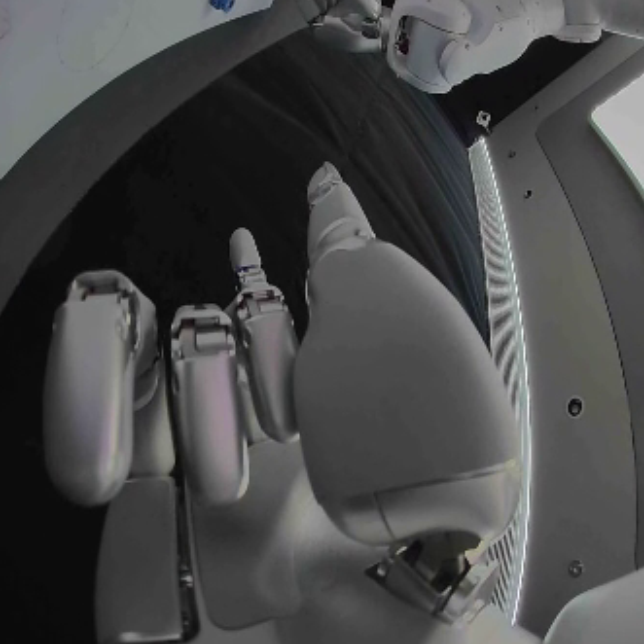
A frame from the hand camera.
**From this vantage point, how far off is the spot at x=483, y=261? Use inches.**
67.6 inches.

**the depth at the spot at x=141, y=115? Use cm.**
21.5 centimeters.

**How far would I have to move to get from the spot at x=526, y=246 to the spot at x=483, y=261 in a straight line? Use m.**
0.354 meters.

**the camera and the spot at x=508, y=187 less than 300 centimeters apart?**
Yes.

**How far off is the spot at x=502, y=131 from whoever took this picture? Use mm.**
2235 millimeters.

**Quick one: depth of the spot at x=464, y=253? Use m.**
1.411 meters.

